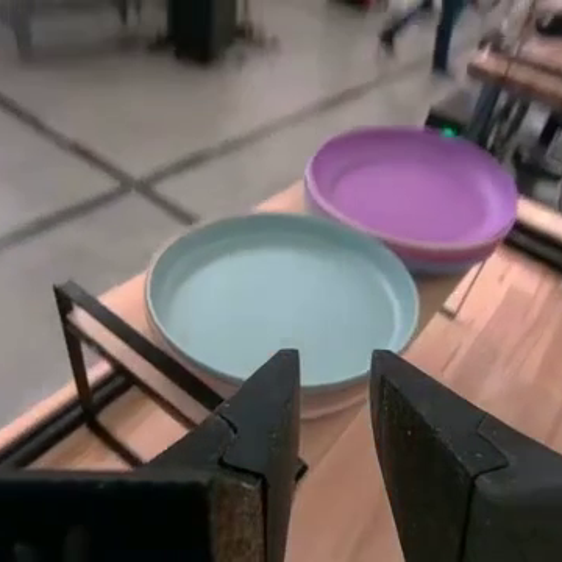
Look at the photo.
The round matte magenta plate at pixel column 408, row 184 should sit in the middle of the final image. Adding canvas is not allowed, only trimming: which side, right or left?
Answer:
Left.
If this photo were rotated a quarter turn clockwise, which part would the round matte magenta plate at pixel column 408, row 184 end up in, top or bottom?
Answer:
Bottom.
